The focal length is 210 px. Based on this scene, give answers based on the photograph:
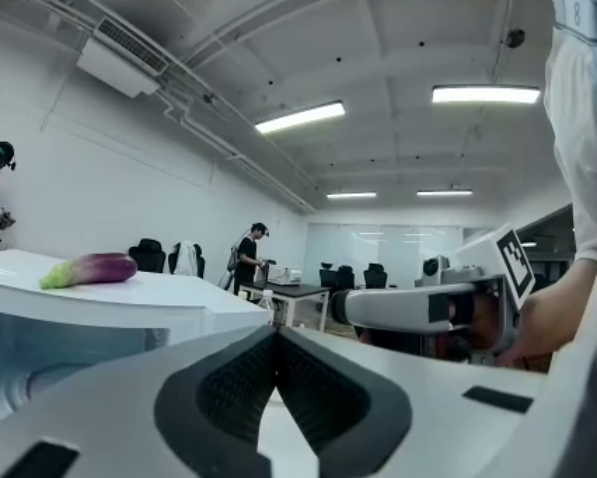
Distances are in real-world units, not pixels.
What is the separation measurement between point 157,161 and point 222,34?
6.415 feet

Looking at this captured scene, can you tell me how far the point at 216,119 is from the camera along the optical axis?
10.437 feet

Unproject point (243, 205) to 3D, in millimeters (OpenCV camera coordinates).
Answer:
(-1157, -708, 4282)

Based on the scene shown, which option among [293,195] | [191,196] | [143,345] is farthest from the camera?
[293,195]

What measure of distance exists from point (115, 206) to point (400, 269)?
6033 millimetres

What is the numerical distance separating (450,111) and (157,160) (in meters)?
4.820

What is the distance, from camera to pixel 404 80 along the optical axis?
2478mm

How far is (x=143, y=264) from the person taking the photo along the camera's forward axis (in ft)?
7.548

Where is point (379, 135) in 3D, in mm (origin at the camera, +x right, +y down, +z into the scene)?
(1691, -2108, 3972)

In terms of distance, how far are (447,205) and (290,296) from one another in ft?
17.803

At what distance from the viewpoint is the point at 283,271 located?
2.956 m

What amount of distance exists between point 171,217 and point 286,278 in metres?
1.975

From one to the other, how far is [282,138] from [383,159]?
253.8cm

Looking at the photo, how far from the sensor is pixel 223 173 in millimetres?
3784

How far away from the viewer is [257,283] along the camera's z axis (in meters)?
2.768

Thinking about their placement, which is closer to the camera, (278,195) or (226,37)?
(226,37)

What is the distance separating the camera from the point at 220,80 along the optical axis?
2705mm

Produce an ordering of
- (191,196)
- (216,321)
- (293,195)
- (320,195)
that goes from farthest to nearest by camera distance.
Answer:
(320,195) → (293,195) → (191,196) → (216,321)

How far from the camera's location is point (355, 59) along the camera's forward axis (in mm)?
2257

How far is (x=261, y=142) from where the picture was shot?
4.147m

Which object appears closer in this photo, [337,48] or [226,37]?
[226,37]

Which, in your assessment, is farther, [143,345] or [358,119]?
[358,119]

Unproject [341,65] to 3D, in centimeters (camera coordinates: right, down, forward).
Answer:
(64.4, -238.0, 238.7)
